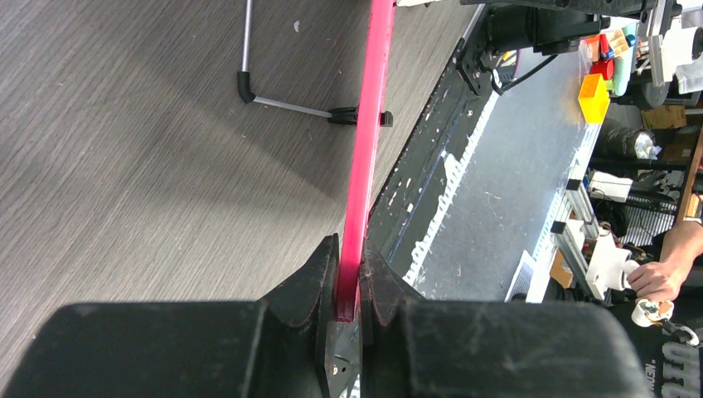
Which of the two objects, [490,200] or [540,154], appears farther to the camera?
[540,154]

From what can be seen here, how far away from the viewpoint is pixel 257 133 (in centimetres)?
32.1

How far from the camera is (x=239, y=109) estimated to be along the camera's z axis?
0.307 metres

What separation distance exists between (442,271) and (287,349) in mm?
526

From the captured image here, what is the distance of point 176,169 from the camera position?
0.280 metres

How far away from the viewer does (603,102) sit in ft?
2.728

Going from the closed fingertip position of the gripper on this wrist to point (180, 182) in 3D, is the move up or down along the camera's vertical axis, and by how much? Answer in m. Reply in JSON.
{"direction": "up", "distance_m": 0.033}

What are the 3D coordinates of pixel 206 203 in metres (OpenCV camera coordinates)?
(-0.121, 0.002, 0.299)

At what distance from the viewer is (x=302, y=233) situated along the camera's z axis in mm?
366

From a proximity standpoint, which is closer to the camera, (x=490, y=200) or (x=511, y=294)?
(x=490, y=200)

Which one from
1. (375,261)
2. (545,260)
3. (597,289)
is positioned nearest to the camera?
(375,261)

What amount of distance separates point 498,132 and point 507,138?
0.037 m

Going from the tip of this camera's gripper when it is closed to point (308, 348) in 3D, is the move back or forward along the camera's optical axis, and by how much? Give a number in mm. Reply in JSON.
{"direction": "back", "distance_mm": 101}

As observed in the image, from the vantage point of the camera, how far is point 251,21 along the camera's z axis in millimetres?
304

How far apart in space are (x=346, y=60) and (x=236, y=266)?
9.21 inches

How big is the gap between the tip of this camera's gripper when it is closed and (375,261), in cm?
4.1

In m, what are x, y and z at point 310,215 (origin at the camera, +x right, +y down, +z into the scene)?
(-0.042, 0.014, 0.370)

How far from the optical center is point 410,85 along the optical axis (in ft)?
1.461

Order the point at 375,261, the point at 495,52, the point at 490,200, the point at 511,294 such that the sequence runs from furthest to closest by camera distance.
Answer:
1. the point at 511,294
2. the point at 490,200
3. the point at 495,52
4. the point at 375,261

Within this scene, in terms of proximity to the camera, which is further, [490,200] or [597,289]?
[597,289]

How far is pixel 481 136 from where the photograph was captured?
22.09 inches

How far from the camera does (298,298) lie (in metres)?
0.081

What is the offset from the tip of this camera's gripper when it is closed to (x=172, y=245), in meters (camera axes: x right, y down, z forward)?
(-0.141, 0.018, 0.136)

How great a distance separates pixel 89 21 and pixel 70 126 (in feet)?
0.233

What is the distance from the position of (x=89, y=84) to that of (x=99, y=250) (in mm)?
115

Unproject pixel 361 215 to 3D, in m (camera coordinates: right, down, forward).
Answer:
(0.003, 0.004, 0.108)

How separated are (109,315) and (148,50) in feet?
0.928
